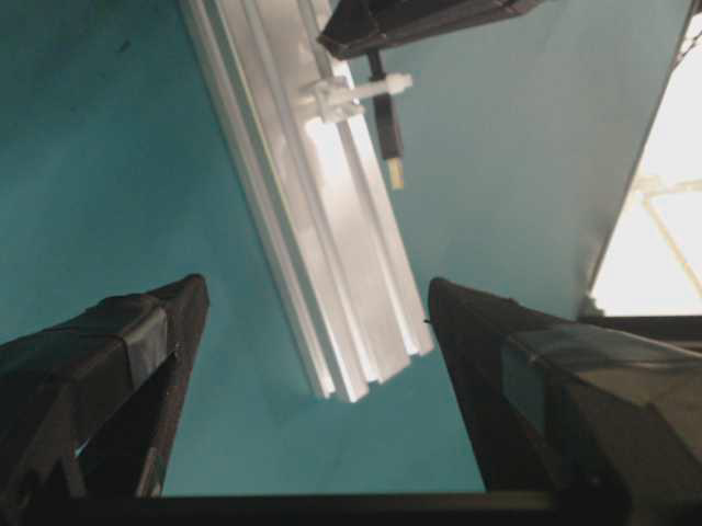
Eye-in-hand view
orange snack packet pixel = no orange snack packet in view
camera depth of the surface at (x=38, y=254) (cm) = 26
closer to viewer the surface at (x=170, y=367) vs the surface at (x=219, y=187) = surface at (x=170, y=367)
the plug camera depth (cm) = 30
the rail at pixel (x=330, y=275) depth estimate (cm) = 32
